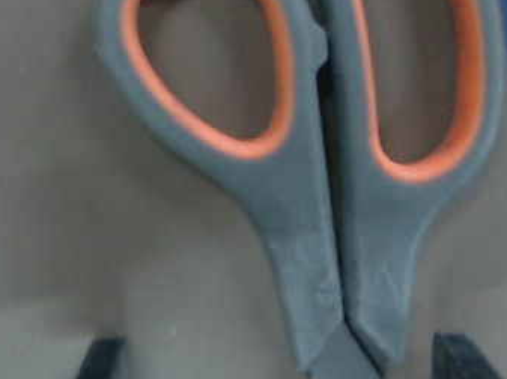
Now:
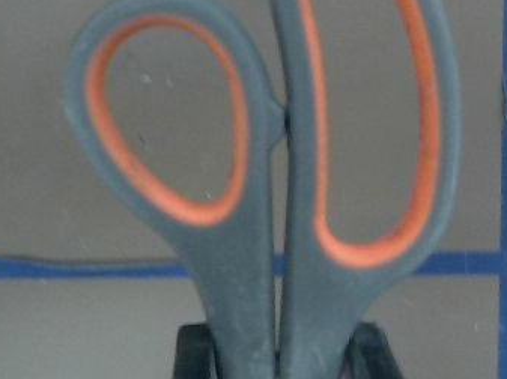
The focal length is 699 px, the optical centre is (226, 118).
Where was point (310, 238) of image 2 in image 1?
moved
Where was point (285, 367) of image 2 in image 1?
moved
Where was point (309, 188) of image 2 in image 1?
moved
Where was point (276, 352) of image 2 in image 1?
moved
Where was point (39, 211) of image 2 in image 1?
out of view
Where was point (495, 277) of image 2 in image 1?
out of view
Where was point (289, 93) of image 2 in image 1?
moved
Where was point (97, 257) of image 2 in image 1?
out of view
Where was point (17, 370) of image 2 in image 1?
out of view
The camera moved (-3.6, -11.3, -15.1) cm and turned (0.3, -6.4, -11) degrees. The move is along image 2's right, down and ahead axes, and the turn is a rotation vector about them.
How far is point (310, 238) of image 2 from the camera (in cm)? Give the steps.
Same point in image 1: it moved, so can't triangulate
Estimated depth ≈ 14.6 cm
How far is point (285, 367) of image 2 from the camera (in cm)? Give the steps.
Same point in image 1: it moved, so can't triangulate
Estimated depth ≈ 15.0 cm
